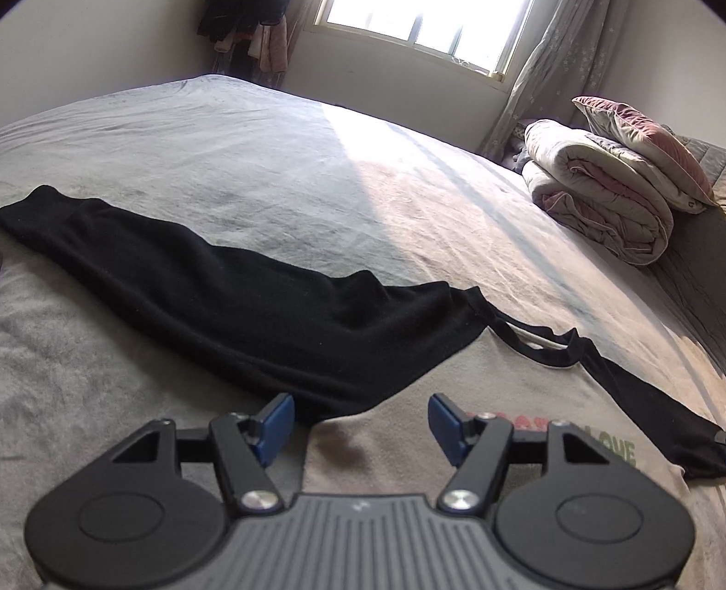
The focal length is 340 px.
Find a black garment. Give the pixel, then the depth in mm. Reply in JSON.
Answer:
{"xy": [236, 308], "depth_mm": 224}

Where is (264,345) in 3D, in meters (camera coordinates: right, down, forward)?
(-0.061, 0.031, 0.206)

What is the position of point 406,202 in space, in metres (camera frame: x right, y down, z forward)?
(0.068, -0.144, 0.520)

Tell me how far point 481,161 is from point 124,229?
4.083ft

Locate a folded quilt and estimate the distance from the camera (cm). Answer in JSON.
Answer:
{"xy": [608, 197], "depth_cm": 80.2}

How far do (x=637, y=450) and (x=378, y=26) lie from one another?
271.4 cm

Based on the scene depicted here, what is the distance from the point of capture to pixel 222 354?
183mm

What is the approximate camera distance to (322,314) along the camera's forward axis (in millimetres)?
247

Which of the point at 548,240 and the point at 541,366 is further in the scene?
the point at 548,240

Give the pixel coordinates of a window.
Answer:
(423,27)

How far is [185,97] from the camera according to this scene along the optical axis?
0.861 m

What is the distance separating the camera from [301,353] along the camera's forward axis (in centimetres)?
21.0

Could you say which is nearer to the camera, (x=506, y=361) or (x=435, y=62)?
(x=506, y=361)

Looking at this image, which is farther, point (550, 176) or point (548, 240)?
point (550, 176)

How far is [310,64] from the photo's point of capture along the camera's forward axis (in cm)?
203.9

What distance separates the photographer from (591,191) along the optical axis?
0.811 m

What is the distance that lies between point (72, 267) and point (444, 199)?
57.0 centimetres

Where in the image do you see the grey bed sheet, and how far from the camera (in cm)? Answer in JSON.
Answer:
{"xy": [226, 147], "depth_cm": 51.0}

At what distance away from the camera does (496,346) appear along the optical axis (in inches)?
11.09

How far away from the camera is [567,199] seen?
0.842 m

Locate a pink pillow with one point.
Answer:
(649, 137)

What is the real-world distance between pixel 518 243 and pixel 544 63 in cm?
200.8
